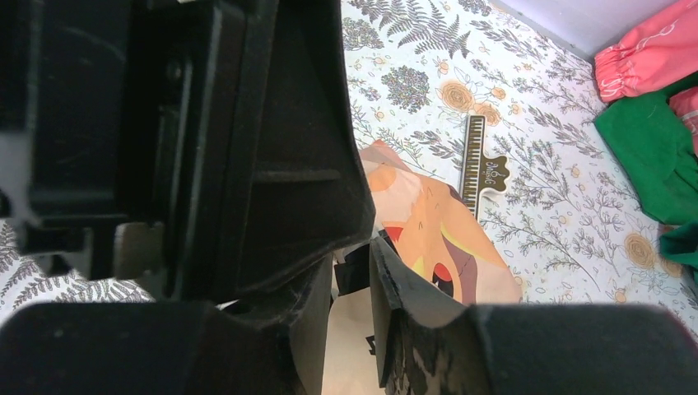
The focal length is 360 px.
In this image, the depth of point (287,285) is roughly 9.3 cm.
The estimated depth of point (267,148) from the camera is 8.2 cm.
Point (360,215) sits 12.3 cm from the camera.
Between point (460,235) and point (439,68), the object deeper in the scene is point (439,68).
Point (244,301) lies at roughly 8.1 cm from the camera.
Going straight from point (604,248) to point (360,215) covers 37.0 cm.
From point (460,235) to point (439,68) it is 23.8 cm.
